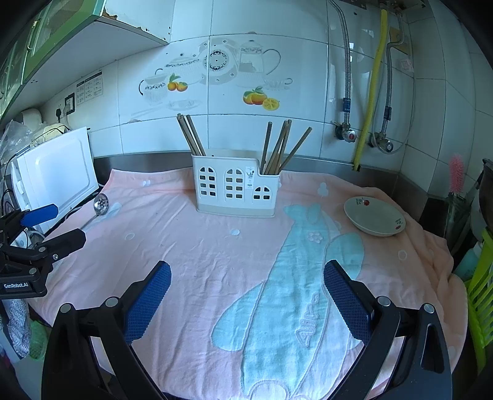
How wide is the white utensil holder, so I know how far to open the claw? (Unit: centimeters) The white utensil holder: about 18.8 centimeters.
Now find how far the small white dish near x=370, y=214 is from the white utensil holder near x=230, y=186. (Unit: centimeters) Estimated: 38.9 centimeters.
